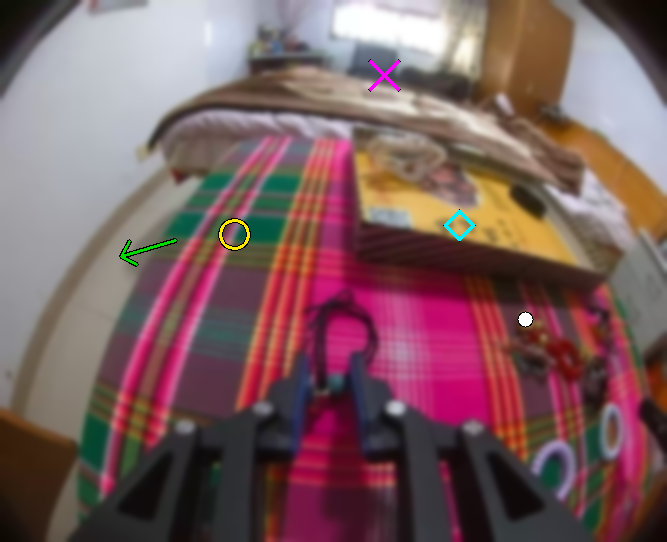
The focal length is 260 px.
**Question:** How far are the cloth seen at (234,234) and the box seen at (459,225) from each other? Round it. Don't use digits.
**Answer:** Eight inches.

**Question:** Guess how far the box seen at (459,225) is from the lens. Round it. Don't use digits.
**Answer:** Nine inches.

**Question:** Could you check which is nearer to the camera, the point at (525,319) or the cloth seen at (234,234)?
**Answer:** The point at (525,319).

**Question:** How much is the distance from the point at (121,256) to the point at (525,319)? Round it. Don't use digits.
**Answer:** Fifty inches.

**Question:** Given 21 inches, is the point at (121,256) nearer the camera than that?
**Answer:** Nope.

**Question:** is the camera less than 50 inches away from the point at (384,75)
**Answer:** Nope.

